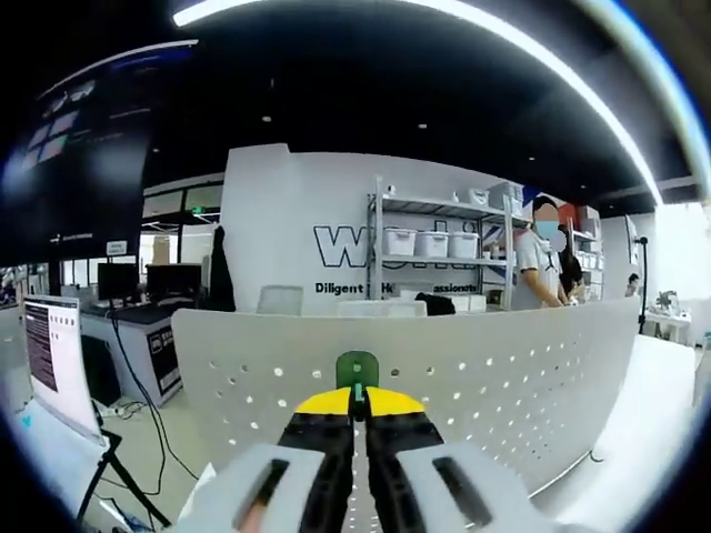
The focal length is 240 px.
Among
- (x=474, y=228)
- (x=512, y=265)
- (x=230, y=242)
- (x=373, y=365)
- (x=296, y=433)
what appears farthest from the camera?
(x=474, y=228)

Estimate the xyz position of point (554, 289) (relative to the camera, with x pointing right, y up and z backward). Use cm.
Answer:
(146.2, -8.4, -126.5)

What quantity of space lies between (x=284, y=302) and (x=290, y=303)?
0.056 meters

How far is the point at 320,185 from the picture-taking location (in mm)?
2594

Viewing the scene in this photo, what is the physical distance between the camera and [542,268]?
1256 mm

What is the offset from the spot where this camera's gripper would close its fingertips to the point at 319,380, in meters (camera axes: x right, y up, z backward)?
(-0.022, -0.018, -0.020)

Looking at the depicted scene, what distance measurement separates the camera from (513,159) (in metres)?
2.310

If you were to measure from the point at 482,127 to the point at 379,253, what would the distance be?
6.119 feet

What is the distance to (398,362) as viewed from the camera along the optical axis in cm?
14.7

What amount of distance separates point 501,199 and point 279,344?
296.2cm

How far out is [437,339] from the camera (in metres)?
0.148

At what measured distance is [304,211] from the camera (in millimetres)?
2577

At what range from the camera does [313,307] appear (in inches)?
103.85

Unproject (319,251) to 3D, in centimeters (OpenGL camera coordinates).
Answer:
(-41.8, 29.8, -262.3)

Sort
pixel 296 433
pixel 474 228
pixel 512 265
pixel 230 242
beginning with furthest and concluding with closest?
pixel 474 228
pixel 230 242
pixel 512 265
pixel 296 433

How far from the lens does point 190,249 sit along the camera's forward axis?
2.930 metres

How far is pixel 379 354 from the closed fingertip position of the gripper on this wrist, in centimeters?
2.8

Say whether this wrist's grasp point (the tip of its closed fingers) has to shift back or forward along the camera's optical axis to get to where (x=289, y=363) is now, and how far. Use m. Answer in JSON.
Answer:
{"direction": "forward", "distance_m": 0.018}

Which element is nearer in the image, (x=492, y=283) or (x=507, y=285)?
(x=507, y=285)

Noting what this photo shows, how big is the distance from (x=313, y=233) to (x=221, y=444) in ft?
8.434

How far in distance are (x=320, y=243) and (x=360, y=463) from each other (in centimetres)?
256.3

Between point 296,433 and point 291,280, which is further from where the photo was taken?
point 291,280

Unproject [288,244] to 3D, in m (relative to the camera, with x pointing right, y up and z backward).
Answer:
(-0.767, 0.372, -2.554)

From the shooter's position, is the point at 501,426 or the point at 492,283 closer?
the point at 501,426

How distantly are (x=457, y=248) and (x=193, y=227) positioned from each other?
3.626m

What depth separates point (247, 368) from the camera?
0.462 feet

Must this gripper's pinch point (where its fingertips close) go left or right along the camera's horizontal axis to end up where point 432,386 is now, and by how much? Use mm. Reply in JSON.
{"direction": "right", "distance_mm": 58}
